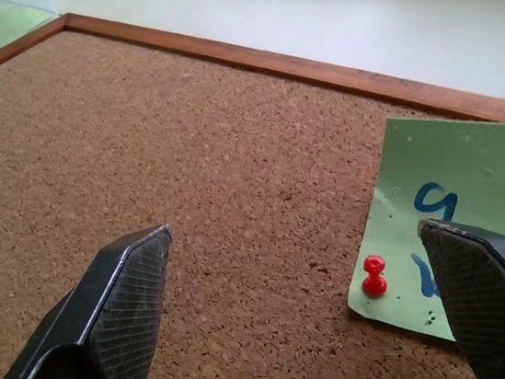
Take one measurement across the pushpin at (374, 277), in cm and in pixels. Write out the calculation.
Physical span ≈ 1.3 cm
Edge pixels: (374, 255), (374, 297)
Apparent span = 297 − 255 = 42 px
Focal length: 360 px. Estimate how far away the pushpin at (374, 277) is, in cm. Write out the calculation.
Depth = focal length × physical span ÷ apparent span = 360 × 1.3 ÷ 42 = 11.1 cm
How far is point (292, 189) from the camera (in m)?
0.146
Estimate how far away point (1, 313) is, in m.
0.125
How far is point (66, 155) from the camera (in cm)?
17.8
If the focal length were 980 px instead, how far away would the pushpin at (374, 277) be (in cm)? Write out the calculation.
Depth = focal length × physical span ÷ apparent span = 980 × 1.3 ÷ 42 = 30.3 cm
